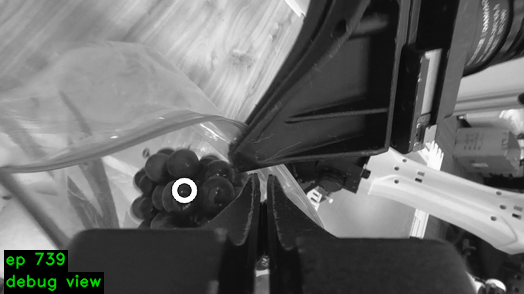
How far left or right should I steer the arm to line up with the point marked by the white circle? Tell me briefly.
0.045m left or so.
